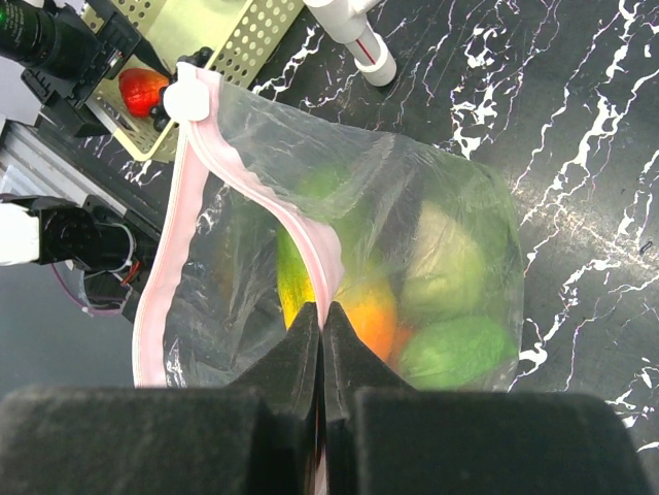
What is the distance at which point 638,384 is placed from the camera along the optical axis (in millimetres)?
377

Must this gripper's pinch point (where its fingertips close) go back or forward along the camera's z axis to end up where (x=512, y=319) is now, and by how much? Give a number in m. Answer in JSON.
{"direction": "forward", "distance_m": 0.266}

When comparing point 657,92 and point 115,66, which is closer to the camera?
point 657,92

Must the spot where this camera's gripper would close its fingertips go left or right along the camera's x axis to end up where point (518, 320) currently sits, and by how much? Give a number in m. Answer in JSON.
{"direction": "right", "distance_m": 0.179}

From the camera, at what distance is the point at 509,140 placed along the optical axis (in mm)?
426

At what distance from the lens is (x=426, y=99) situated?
458 millimetres

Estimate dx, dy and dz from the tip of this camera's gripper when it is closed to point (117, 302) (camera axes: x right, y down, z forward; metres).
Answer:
(-0.287, 0.055, 0.458)

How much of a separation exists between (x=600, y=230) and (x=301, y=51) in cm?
36.7

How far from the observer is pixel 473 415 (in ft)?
0.109

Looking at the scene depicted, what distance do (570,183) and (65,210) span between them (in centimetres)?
51.2

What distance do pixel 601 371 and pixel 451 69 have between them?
316 millimetres

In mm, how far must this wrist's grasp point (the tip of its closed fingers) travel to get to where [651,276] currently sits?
358

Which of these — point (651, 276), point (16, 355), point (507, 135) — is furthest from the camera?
point (16, 355)

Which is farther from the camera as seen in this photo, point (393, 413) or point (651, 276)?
point (651, 276)

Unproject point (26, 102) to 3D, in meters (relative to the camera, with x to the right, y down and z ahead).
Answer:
(-0.486, -0.232, 0.707)

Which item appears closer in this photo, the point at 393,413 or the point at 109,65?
the point at 393,413

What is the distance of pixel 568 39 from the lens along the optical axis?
41.0cm

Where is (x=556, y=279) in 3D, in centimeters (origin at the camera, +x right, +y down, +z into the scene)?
(20.6, 2.9, 40.5)

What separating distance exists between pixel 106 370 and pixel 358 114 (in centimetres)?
48.1

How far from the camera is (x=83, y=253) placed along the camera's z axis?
0.503 meters

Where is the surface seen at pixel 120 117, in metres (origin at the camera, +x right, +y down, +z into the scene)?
(-0.256, -0.160, 0.544)

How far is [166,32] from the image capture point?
23.31 inches

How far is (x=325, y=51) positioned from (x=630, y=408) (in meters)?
0.462

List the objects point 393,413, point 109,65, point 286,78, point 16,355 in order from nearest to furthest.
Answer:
point 393,413, point 109,65, point 286,78, point 16,355

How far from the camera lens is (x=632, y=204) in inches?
15.15

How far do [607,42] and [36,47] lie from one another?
0.523 meters

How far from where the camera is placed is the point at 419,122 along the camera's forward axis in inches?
18.11
